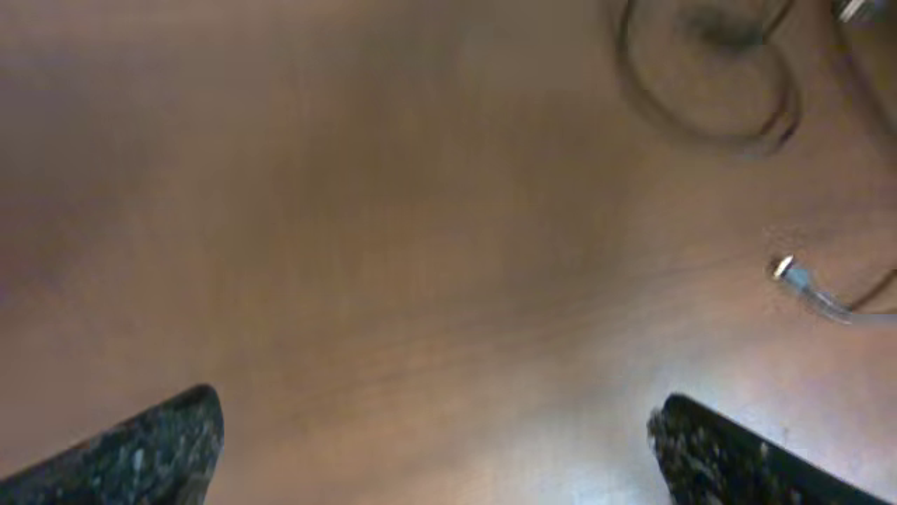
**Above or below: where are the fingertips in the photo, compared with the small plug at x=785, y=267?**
below

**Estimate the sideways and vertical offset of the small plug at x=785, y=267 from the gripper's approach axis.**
right: 28.4cm, down: 10.6cm

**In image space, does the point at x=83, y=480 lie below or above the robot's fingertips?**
below

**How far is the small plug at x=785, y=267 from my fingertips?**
40.4cm

